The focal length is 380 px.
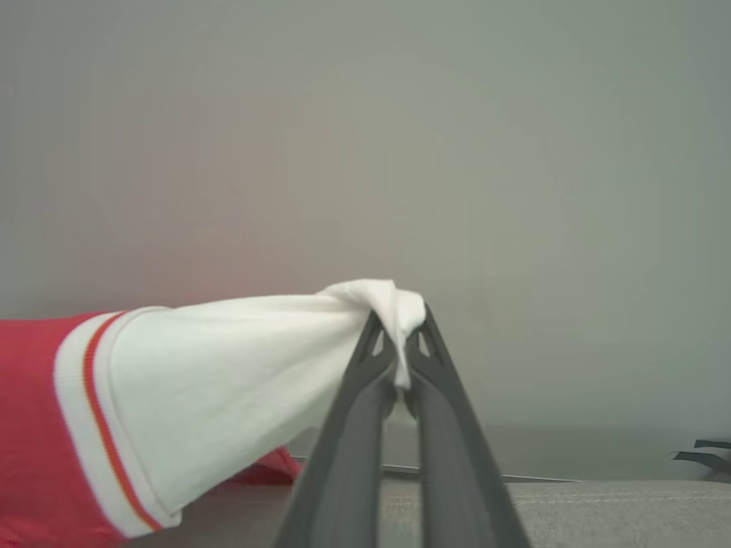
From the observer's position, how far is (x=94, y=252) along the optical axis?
0.336m

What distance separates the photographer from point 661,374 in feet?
1.085

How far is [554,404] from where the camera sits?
0.375 meters

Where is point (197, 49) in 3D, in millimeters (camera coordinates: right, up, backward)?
(-100, 133, -223)

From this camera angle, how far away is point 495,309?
12.23 inches

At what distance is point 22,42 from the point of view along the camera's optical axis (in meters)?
0.233

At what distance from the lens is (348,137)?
0.792 ft

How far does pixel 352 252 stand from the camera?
29.6cm

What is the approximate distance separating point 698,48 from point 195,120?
0.301 m

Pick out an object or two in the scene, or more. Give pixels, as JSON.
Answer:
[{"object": "garment", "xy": [205, 396]}]

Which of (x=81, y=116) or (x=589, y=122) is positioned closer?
(x=589, y=122)

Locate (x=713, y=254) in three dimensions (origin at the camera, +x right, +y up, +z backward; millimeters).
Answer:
(255, 14, -252)

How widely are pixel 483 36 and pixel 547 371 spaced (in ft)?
0.961

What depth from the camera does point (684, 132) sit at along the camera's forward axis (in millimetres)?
209

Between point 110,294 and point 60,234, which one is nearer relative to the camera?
point 60,234

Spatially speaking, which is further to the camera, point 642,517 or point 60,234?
point 60,234

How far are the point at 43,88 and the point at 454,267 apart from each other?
1.026 feet

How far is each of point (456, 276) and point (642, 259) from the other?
13.8cm
